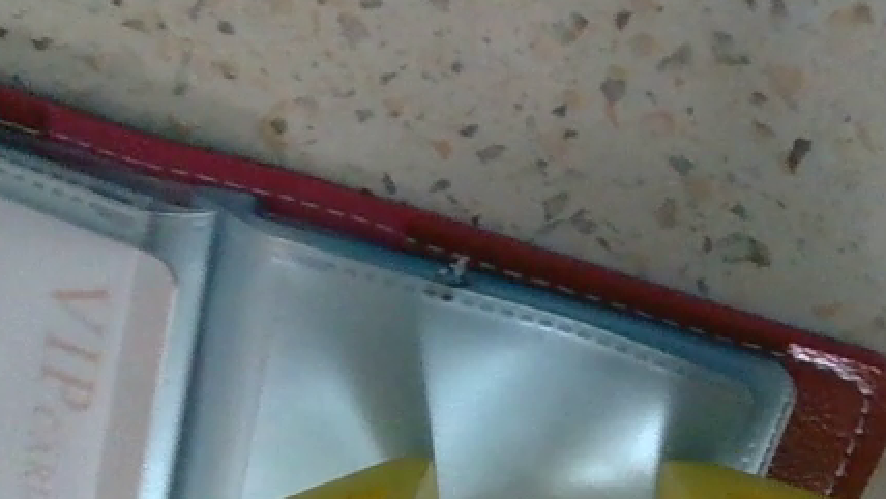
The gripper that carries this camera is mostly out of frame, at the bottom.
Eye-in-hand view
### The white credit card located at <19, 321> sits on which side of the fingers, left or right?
left

